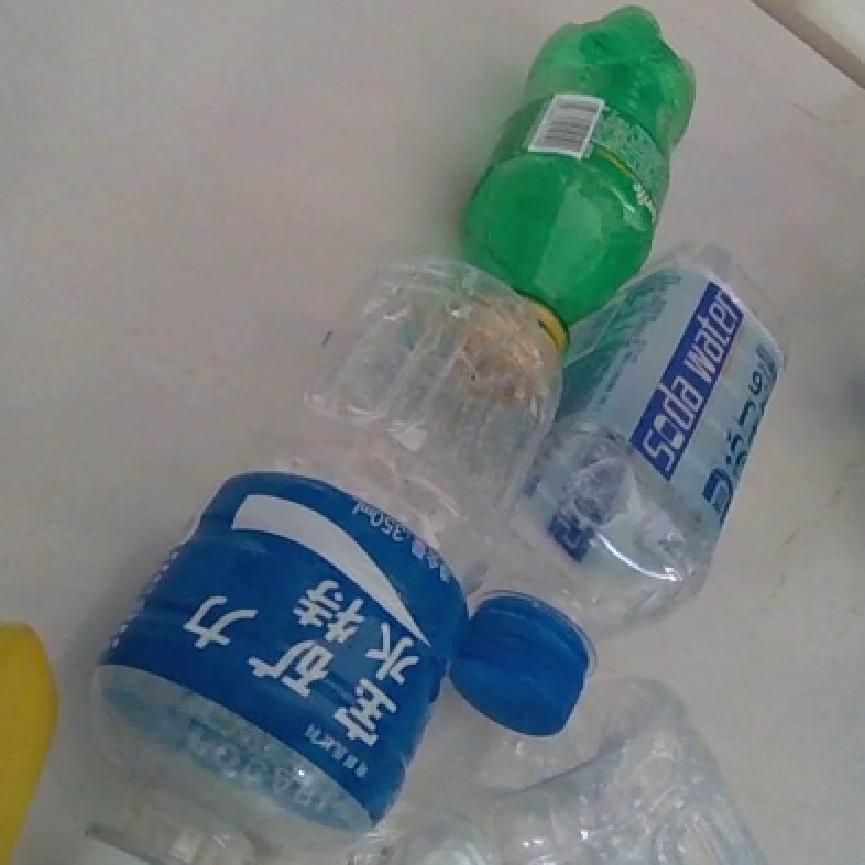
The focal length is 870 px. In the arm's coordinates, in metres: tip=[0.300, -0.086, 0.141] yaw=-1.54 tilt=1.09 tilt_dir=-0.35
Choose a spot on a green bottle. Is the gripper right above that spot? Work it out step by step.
Green bottle: pixel (562, 214)
Where the gripper would land: (247, 724)
Offset right in the picture ≈ 0.081 m
Offset up in the picture ≈ 0.145 m
Picture right, in the arm's axes = (cos(yaw), sin(yaw)) = (cos(-1.54), sin(-1.54)) = (0.031, -1.000)
Picture up, in the arm's axes = (-sin(yaw), cos(yaw)) = (1.000, 0.031)
Move = offset right × picture right + offset up × picture up = 0.081 × (0.031, -1.000) + 0.145 × (1.000, 0.031) = (0.148, -0.077) m
Goal = tip + move = (0.300, -0.086) + (0.148, -0.077) = (0.448, -0.163) m
Length of the move = √(0.148² + (-0.077)²) = 0.167 m
Lined up (within 0.02 m)? 0.167 ≥ 0.02, so no
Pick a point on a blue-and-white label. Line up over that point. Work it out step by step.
Blue-and-white label: pixel (302, 610)
Where the gripper would land: (247, 724)
Offset right in the picture ≈ 0.007 m
Offset up in the picture ≈ 0.019 m
Picture right, in the arm's axes = (cos(yaw), sin(yaw)) = (cos(-1.54), sin(-1.54)) = (0.031, -1.000)
Picture up, in the arm's axes = (-sin(yaw), cos(yaw)) = (1.000, 0.031)
Move = offset right × picture right + offset up × picture up = 0.007 × (0.031, -1.000) + 0.019 × (1.000, 0.031) = (0.019, -0.006) m
Goal = tip + move = (0.300, -0.086) + (0.019, -0.006) = (0.319, -0.092) m
Length of the move = √(0.019² + (-0.006)²) = 0.01992 m
Lined up before the move (within 0.02 m)? 0.01992 < 0.02, so yes
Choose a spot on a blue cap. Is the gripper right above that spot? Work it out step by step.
Blue cap: pixel (522, 659)
Where the gripper would land: (247, 724)
Offset right in the picture ≈ 0.072 m
Offset up in the picture ≈ 0.020 m
Picture right, in the arm's axes = (cos(yaw), sin(yaw)) = (cos(-1.54), sin(-1.54)) = (0.031, -1.000)
Picture up, in the arm's axes = (-sin(yaw), cos(yaw)) = (1.000, 0.031)
Move = offset right × picture right + offset up × picture up = 0.072 × (0.031, -1.000) + 0.020 × (1.000, 0.031) = (0.022, -0.071) m
Goal = tip + move = (0.300, -0.086) + (0.022, -0.071) = (0.322, -0.157) m
Length of the move = √(0.022² + (-0.071)²) = 0.074 m
Lined up (within 0.02 m)? 0.074 ≥ 0.02, so no
